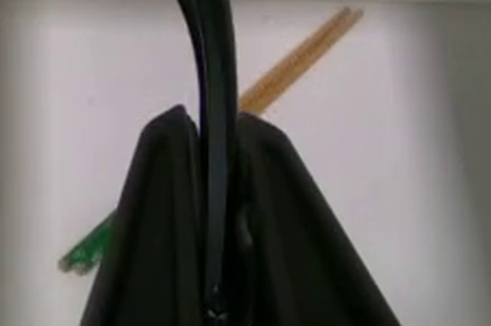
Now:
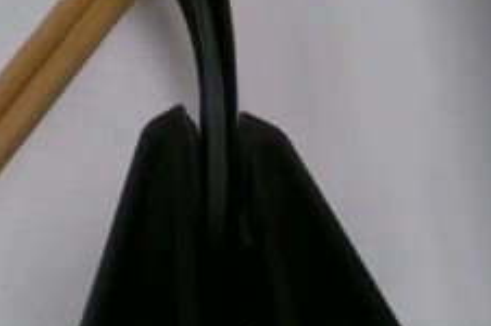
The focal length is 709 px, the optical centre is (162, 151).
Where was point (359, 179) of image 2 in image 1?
[374, 203]
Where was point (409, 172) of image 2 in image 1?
[398, 205]
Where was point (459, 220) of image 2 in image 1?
[420, 231]
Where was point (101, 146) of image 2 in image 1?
hidden
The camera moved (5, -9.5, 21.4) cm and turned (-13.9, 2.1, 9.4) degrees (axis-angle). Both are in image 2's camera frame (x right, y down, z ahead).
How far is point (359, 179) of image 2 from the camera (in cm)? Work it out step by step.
Match in image 1: (374, 203)
Lens distortion: small
Without the rotation = (374, 203) rotated by (13.9, -2.1, -9.4) degrees = (341, -3)
Disparity in y = -3 - 179 = -182 px
Pixels from centre = -3 - 151 = -154 px
Depth = (focal length * move down - pixels from centre * move ahead) / disparity = (709 * (-9.5) - (-154) * 21.4) / (-182) = (-6735.5 - (-3295.6)) / (-182) = -3439.9 / (-182) = 18.9 cm
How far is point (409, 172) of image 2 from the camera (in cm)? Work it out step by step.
Match in image 1: (398, 205)
Lens distortion: small
Without the rotation = (398, 205) rotated by (13.9, -2.1, -9.4) degrees = (365, -5)
Disparity in y = -5 - 172 = -177 px
Pixels from centre = -5 - 151 = -156 px
Depth = (focal length * move down - pixels from centre * move ahead) / disparity = (709 * (-9.5) - (-156) * 21.4) / (-177) = (-6735.5 - (-3338.4)) / (-177) = -3397.1 / (-177) = 19.2 cm
